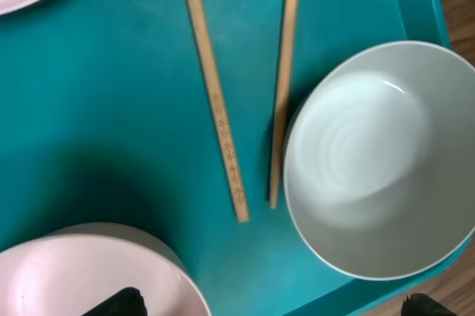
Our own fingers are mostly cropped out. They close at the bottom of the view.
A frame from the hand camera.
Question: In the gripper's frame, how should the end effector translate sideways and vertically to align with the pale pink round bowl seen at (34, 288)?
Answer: Left: 12.8 centimetres, down: 7.3 centimetres

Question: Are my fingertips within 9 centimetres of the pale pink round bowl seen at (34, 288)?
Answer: Nope

